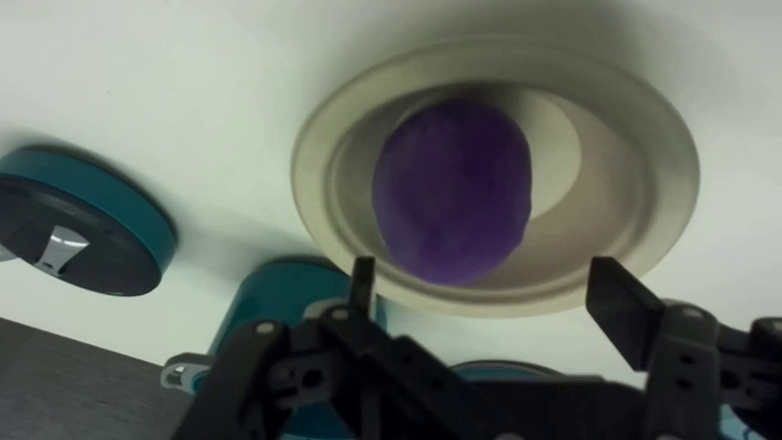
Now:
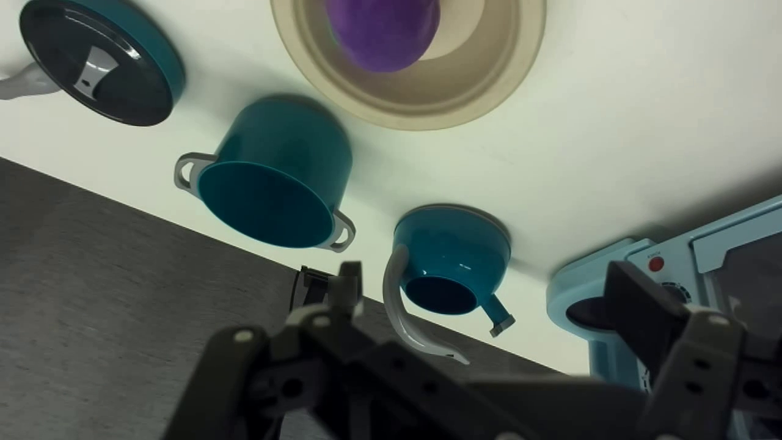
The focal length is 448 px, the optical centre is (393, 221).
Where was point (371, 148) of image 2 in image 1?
[409, 307]
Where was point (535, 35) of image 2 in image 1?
[670, 229]
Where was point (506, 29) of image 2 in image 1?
[620, 214]
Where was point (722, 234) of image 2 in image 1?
out of view
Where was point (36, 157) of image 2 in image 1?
[3, 307]
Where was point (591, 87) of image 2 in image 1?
[710, 253]
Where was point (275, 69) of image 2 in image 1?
[291, 232]
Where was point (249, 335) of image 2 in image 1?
on the gripper
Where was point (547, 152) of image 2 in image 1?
hidden
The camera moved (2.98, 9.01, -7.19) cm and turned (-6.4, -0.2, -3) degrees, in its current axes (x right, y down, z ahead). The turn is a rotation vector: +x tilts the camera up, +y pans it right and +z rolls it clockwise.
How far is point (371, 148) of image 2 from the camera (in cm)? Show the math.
Same point in image 1: (409, 307)
Lens distortion: small
With the camera's turn undone = (409, 307) rotated by (6.4, 0.2, 3) degrees = (407, 257)
Disparity in y = 257 - 148 = 109 px
Pixels from centre = 257 - 221 = 36 px
Depth = (focal length × move down - pixels from centre × move ahead) / disparity = (448 × 9.01 - 36 × (-7.19)) / 109 = (4036.48 - (-258.84)) / 109 = 4295.32 / 109 = 39.4 cm
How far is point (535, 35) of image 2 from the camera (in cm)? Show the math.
Same point in image 1: (670, 229)
Lens distortion: small
With the camera's turn undone = (670, 229) rotated by (6.4, 0.2, 3) degrees = (673, 193)
Disparity in y = 193 - 35 = 158 px
Pixels from centre = 193 - 221 = -28 px
Depth = (focal length × move down - pixels from centre × move ahead) / disparity = (448 × 9.01 - (-28) × (-7.19)) / 158 = (4036.48 - 201.32) / 158 = 3835.16 / 158 = 24.3 cm
